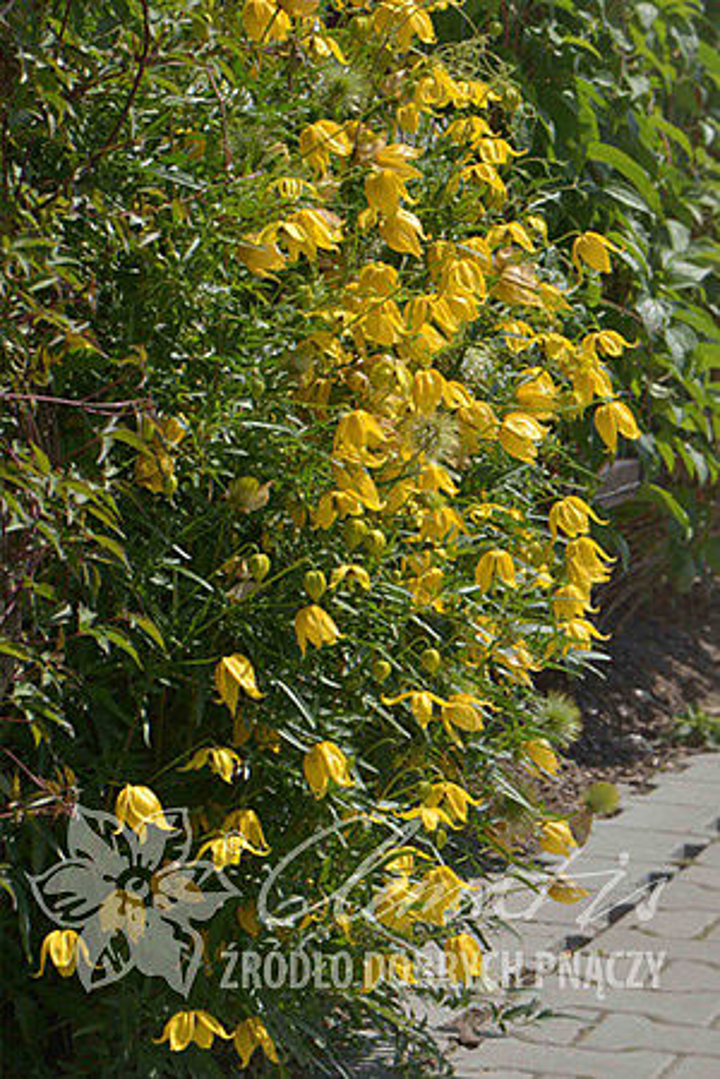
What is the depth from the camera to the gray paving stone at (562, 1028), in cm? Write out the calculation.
Edge pixels: (518, 1030), (590, 1027)
Actual size across the line of sight: about 14.3 cm
Size in pixels = sqrt((590 - 518)^2 + (1030 - 1027)^2) = 72 px
Focal length: about 1720 px
Distance = focal length * actual size / size in pixels = 1720 * 14.3 / 72 = 341.6 cm
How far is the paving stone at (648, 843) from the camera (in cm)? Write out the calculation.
Edge pixels: (589, 838), (707, 840)
Actual size across the line of sight: about 31.5 cm
Size in pixels = sqrt((707 - 589)^2 + (840 - 838)^2) = 118 px
Distance = focal length * actual size / size in pixels = 1720 * 31.5 / 118 = 459.2 cm
